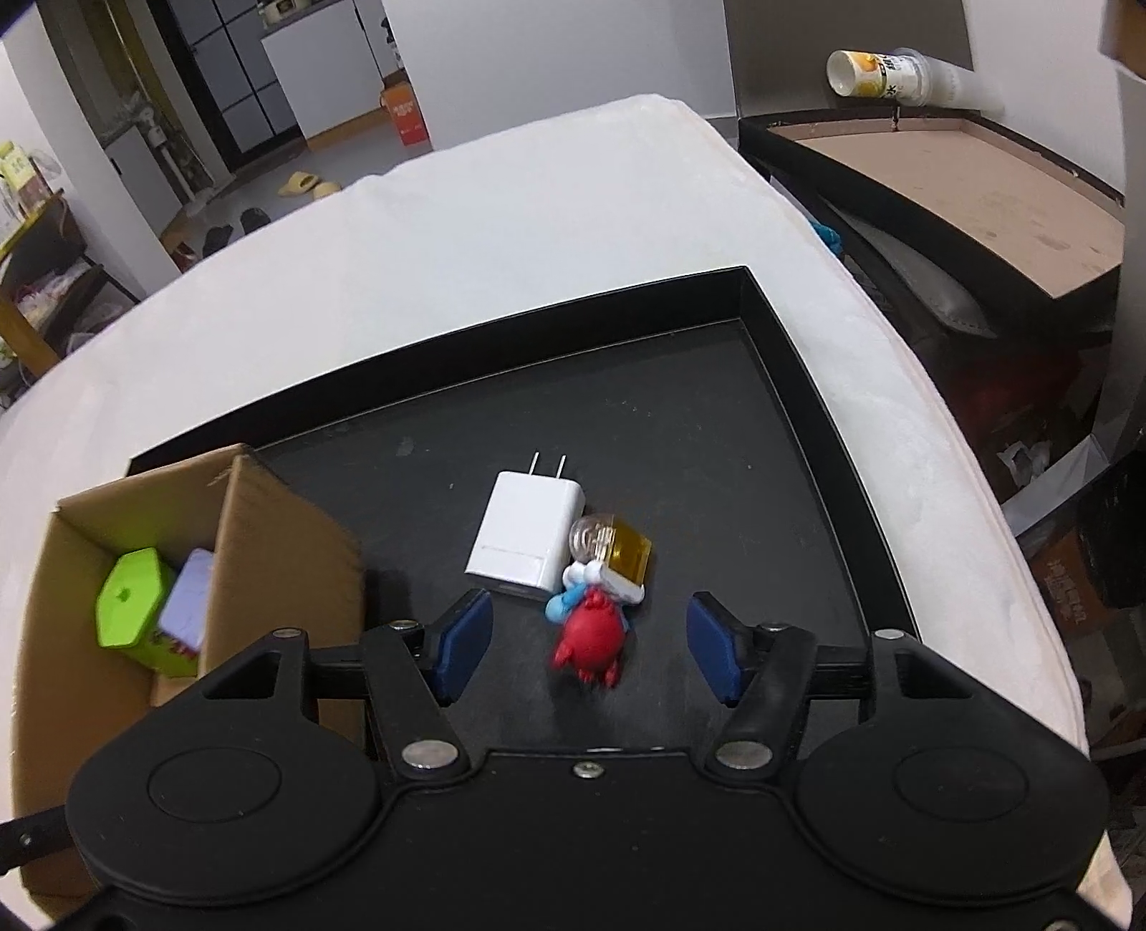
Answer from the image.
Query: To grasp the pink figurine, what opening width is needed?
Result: 20mm
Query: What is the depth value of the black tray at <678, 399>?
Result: 230mm
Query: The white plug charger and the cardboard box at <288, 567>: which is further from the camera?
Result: the white plug charger
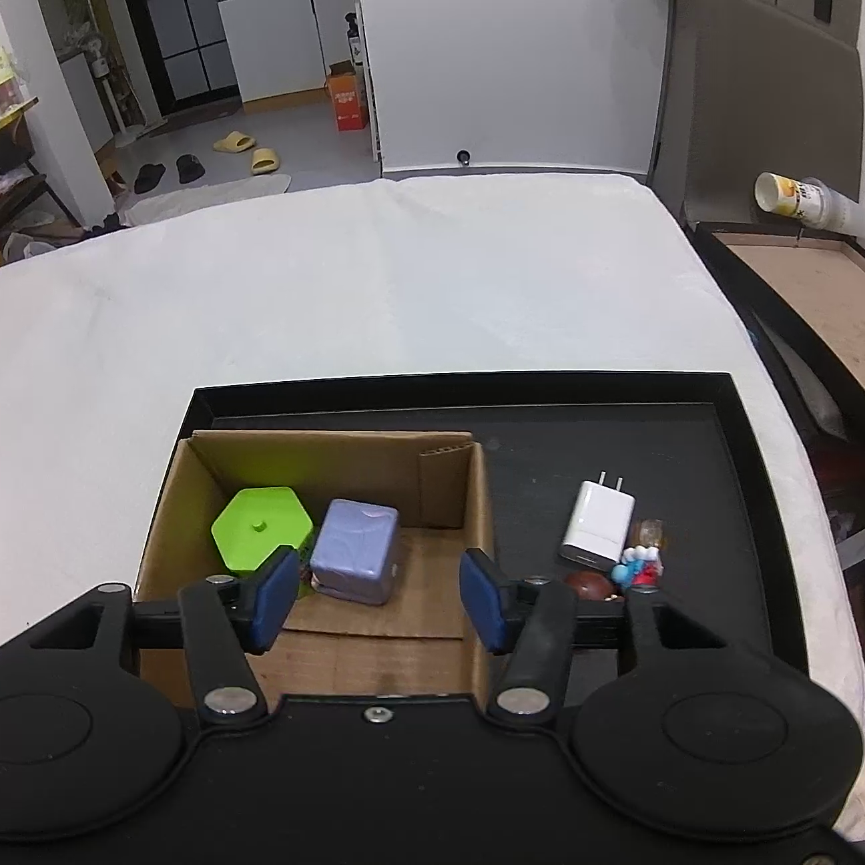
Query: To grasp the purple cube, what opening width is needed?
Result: 38mm
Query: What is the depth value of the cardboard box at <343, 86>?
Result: 1569mm
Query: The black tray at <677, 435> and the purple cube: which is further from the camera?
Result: the black tray
